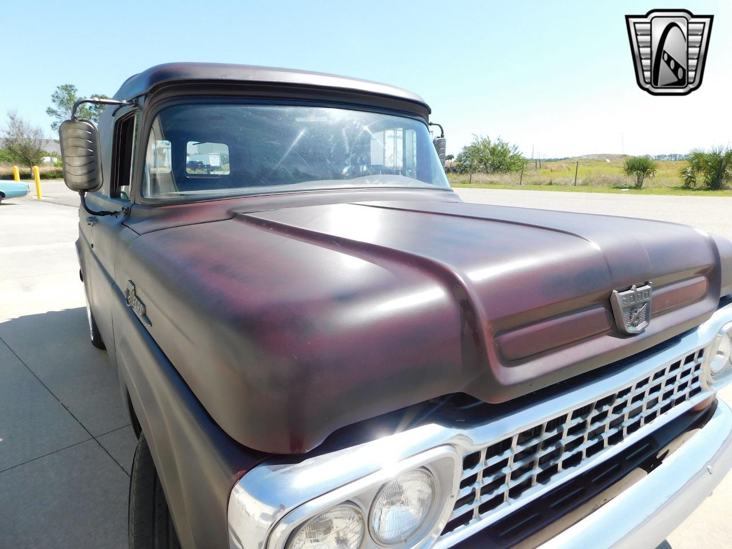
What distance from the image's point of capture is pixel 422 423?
107 centimetres

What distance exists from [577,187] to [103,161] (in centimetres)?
2881

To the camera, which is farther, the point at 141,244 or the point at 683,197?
the point at 683,197

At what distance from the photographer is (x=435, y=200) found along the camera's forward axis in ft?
8.76

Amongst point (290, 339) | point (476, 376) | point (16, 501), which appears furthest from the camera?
point (16, 501)

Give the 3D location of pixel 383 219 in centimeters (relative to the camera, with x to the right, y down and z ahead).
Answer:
(7, -22, 189)

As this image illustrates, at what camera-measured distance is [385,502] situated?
1.01m

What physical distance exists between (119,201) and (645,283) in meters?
2.48

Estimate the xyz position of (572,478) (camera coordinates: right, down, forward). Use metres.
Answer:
(0.59, 0.58, 1.38)

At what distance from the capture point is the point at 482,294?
43.6 inches

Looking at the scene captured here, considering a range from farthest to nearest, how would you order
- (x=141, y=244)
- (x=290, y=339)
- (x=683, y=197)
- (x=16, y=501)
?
(x=683, y=197), (x=16, y=501), (x=141, y=244), (x=290, y=339)

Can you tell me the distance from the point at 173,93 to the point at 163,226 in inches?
25.5

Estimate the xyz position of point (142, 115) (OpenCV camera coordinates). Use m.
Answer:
(-1.03, -0.74, 2.22)

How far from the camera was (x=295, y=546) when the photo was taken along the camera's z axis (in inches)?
36.5

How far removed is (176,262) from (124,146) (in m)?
1.45

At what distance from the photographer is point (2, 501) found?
7.76 ft

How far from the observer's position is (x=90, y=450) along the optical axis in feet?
9.16

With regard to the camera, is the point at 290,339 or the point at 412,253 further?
the point at 412,253

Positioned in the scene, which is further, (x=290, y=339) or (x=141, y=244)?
(x=141, y=244)

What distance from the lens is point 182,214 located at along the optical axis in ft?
6.71

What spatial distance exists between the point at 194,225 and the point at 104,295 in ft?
2.93

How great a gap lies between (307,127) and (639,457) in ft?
6.51

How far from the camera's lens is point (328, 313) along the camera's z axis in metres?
0.99
